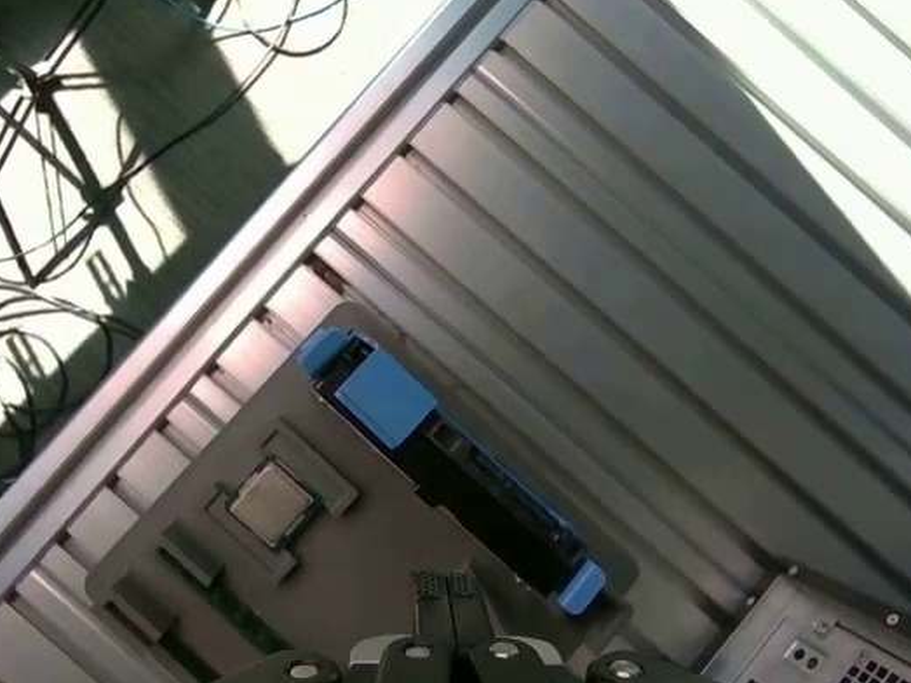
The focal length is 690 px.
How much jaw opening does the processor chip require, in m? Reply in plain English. Width-wise, the processor chip comes in at 0.034 m.
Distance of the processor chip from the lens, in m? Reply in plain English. Seen from the camera, the processor chip lies at a depth of 0.349 m.
